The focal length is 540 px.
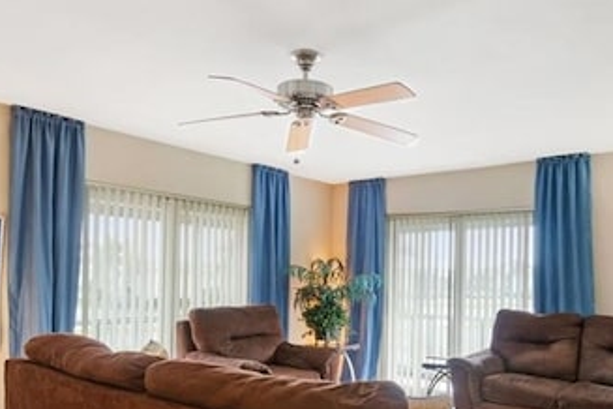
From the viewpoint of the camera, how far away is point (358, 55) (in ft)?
9.40

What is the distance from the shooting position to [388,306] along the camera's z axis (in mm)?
6149

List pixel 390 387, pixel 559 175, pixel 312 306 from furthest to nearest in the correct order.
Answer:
pixel 312 306, pixel 559 175, pixel 390 387

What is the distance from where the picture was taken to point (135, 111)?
408cm

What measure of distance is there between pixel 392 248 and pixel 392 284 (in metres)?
0.42

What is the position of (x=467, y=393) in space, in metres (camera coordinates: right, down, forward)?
(1.29, 1.51, 4.04)

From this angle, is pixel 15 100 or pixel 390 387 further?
pixel 15 100

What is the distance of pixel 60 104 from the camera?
3.97 meters

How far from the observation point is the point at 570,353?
13.3ft

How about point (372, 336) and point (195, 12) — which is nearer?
point (195, 12)

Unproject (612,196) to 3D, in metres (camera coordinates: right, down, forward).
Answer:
(2.73, -0.07, 4.59)

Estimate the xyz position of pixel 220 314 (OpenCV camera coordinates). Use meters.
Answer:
(-0.72, 0.96, 4.64)

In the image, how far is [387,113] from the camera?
3.82m

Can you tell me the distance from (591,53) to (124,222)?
366 centimetres

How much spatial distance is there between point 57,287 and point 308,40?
2.60 metres

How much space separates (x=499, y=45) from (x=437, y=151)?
7.34 feet

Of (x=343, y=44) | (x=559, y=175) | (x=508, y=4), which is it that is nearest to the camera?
(x=508, y=4)

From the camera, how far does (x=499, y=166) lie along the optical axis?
5.38 meters

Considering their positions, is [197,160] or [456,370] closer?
[456,370]

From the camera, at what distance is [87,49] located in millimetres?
3015

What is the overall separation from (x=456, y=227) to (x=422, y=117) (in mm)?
2227

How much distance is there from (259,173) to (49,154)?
2.09 m

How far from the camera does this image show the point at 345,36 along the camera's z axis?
105 inches
